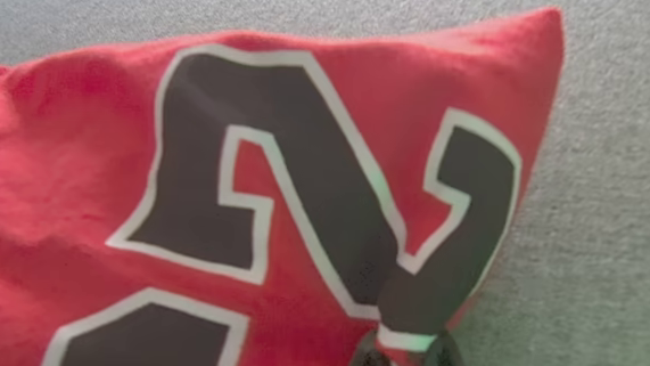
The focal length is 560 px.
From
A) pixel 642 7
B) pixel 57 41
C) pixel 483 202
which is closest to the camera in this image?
pixel 483 202

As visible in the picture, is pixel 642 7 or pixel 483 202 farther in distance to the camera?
pixel 642 7

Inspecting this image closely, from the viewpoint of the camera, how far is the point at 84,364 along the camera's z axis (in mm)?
95

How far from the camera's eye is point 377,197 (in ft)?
0.318

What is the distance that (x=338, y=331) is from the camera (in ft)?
0.314

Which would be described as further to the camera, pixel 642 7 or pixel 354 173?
pixel 642 7

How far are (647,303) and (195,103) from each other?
9.2 centimetres

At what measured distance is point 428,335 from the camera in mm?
86

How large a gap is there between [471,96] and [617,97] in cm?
5.5

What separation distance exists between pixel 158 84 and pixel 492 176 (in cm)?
6.6

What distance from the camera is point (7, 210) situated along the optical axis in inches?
4.67

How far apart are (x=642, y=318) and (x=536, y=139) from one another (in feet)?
0.126

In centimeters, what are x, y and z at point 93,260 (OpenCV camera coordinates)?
(-4.1, 1.4, 10.6)

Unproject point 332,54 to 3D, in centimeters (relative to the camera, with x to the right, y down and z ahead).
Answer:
(0.2, -2.3, 10.4)

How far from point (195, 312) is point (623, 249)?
0.268ft

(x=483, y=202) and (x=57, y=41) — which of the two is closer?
(x=483, y=202)

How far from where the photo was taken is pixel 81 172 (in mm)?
121

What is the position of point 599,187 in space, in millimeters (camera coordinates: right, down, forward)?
(58, 1, 113)

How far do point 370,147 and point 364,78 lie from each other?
0.012 m

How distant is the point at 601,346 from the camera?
94mm

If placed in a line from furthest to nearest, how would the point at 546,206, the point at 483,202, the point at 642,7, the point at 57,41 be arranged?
the point at 57,41 > the point at 642,7 > the point at 546,206 > the point at 483,202

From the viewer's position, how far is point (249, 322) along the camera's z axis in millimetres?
98

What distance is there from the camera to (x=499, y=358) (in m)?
0.100
